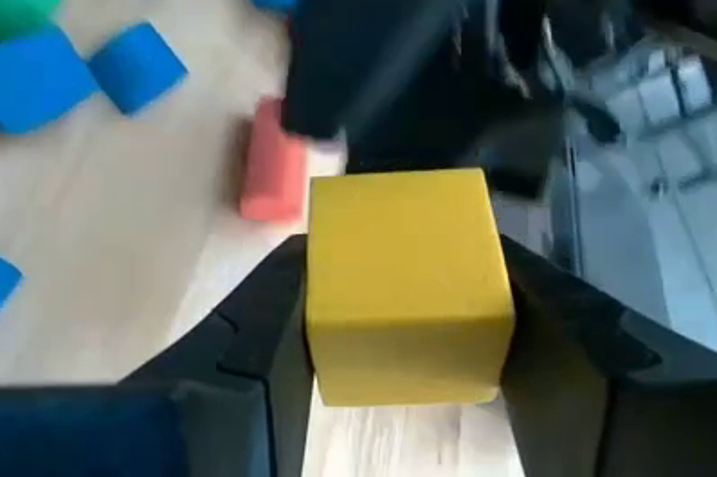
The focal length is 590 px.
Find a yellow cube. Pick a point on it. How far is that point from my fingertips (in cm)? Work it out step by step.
Where the fingertips would meet: pixel (393, 256), depth ≈ 10.9 cm
Yellow cube: pixel (406, 279), depth ≈ 9.0 cm
Forward = object depth - fingertip depth = 9.0 - 10.9 = -1.9 cm
Right of the fingertips ≈ 0.0 cm
Down from the fingertips ≈ 0.0 cm
Straight-line distance = sqrt(forward^2 + right^2 + down^2) = sqrt((-1.9)^2 + 0.0^2 + 0.0^2) = 1.9 cm
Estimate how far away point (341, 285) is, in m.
0.090
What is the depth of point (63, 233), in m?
0.221
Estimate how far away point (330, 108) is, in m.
0.094
